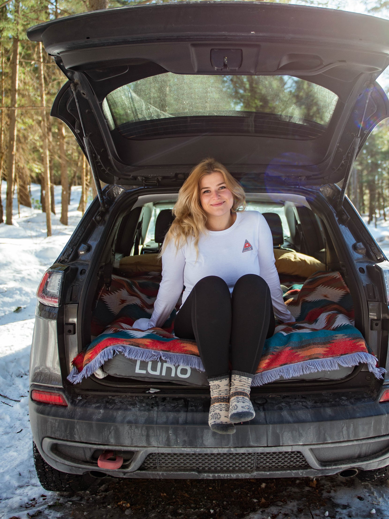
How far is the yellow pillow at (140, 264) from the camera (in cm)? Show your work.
Edge pixels: (119, 267), (161, 262)
Physical size ≈ 36.9 cm
Apparent size = √((161 - 119)² + (267 - 262)²) = 42 px
Focal length ≈ 440 px
Depth = focal length · physical size / apparent size = 440 · 36.9 / 42 = 386.6 cm
